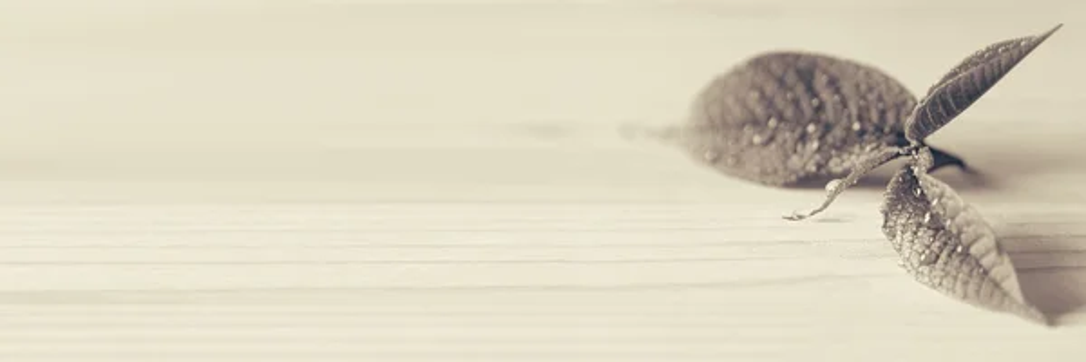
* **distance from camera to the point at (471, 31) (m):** 0.365
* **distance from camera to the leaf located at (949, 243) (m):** 0.268
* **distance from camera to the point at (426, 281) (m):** 0.284
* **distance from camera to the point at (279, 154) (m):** 0.327
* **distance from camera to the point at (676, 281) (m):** 0.283
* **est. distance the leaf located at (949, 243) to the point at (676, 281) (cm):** 4.4
